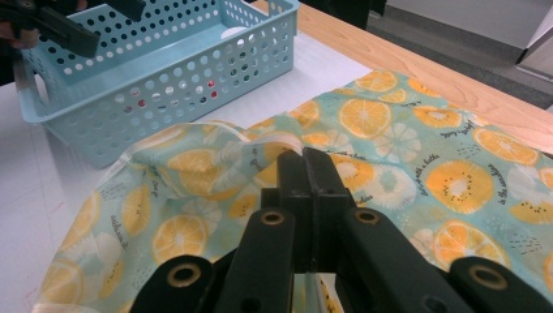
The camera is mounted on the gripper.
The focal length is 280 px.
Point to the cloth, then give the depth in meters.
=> column 403, row 162, 0.27 meters
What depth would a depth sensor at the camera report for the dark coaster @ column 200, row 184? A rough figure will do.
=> I'd need a view that shows the dark coaster, and this one doesn't.
